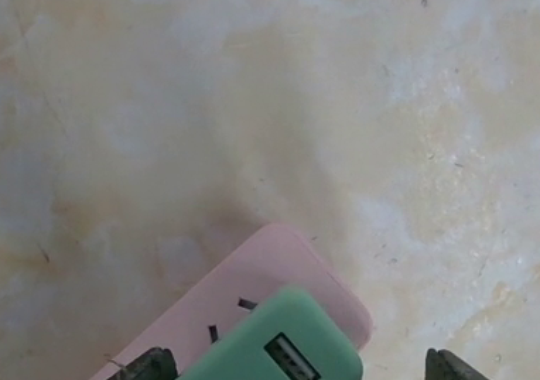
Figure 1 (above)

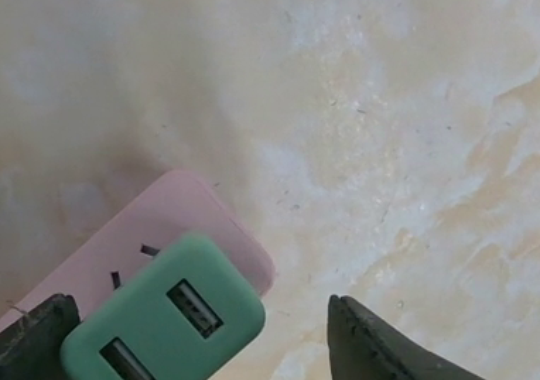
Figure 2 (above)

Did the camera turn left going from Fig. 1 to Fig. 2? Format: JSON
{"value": "no"}

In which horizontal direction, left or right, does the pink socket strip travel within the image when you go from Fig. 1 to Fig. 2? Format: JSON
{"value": "left"}

